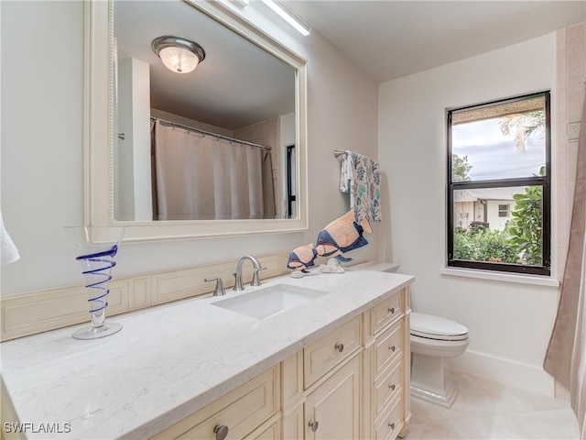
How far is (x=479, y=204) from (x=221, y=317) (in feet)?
7.18

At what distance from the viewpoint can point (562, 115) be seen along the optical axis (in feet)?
6.15

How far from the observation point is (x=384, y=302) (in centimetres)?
131

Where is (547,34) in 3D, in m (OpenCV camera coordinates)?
(1.72, -1.25, 1.92)

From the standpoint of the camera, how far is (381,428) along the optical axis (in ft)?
4.19

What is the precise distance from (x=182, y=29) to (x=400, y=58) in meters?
1.73

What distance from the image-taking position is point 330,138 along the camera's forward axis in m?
2.04

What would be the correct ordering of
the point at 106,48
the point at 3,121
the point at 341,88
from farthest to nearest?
the point at 341,88, the point at 106,48, the point at 3,121

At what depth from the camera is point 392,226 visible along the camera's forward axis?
8.49 feet

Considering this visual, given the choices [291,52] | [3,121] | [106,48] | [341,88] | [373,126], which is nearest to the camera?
[3,121]

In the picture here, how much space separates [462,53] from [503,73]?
325 millimetres

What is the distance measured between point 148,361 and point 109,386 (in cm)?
10

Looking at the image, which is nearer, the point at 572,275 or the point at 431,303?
the point at 572,275

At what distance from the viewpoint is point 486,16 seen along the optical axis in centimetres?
174

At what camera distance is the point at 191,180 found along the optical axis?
123 centimetres

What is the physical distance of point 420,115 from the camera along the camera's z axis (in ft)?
7.95

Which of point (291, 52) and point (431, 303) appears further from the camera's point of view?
point (431, 303)

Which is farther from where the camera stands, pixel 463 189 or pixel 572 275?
pixel 463 189

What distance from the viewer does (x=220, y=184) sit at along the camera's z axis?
134 cm

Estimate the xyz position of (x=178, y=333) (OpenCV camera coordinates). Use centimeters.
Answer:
(-34, 33, 84)

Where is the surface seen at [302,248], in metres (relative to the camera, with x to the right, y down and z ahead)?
(0.05, 0.16, 1.59)

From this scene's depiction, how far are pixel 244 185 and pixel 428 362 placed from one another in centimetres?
168

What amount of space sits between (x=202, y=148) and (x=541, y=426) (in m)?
2.40
